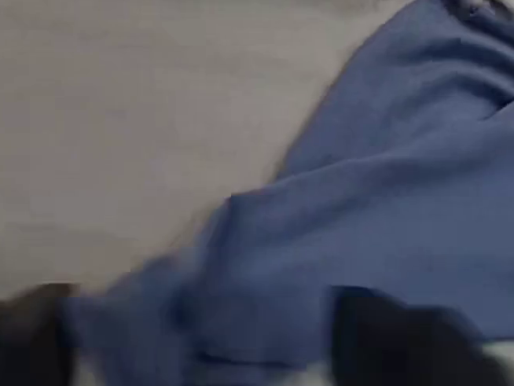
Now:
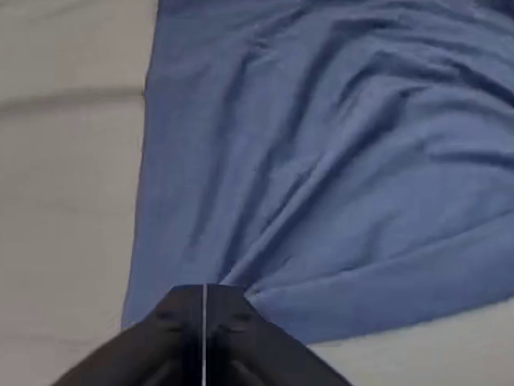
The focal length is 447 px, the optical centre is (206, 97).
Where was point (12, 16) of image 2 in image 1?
out of view
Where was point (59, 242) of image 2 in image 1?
out of view
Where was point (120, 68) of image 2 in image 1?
out of view
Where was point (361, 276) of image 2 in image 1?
out of view
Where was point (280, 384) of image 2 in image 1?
on the gripper
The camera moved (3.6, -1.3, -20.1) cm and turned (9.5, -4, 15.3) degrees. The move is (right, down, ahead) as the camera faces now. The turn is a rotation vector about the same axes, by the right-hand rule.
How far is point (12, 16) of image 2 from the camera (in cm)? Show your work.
In image 1: out of view, so can't triangulate
Depth by eye ≈ 55.7 cm
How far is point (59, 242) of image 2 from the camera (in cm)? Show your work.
In image 1: out of view, so can't triangulate
Depth by eye ≈ 31.4 cm
